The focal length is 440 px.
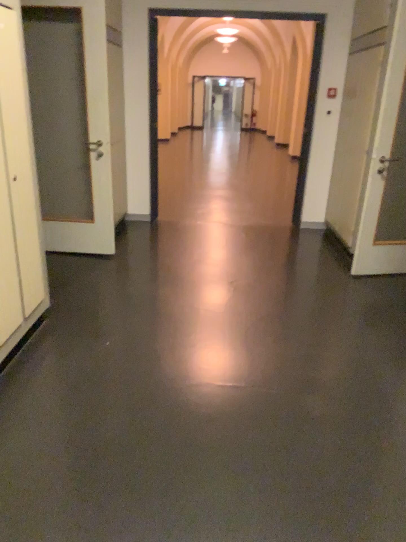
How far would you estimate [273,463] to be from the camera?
6.03 feet

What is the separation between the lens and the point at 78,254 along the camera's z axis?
4066 mm

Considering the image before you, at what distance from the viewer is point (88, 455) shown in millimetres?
1836

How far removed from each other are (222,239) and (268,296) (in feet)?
4.44

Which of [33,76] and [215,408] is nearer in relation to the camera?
[215,408]

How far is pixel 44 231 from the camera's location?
159 inches

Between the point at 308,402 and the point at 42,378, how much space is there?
4.53ft

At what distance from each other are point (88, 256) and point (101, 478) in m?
2.58

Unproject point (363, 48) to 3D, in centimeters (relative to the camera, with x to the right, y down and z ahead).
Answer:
(146, -195, 399)

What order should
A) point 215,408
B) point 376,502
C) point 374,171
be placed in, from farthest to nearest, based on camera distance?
point 374,171, point 215,408, point 376,502

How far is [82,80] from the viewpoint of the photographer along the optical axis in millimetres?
3609

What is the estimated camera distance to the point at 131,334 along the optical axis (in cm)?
280

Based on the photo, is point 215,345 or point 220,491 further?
point 215,345

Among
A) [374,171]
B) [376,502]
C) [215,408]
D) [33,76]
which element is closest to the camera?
[376,502]

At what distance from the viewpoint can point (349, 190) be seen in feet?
13.9

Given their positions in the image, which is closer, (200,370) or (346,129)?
(200,370)

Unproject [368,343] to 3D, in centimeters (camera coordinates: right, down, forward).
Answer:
(105, 49, 280)

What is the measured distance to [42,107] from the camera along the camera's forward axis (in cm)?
379

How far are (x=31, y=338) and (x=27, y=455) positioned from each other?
959mm

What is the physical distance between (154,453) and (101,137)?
2744mm

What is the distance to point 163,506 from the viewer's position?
5.33 feet

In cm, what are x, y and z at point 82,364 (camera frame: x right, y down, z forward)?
(-66, 55, 246)

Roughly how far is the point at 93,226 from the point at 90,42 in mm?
1499
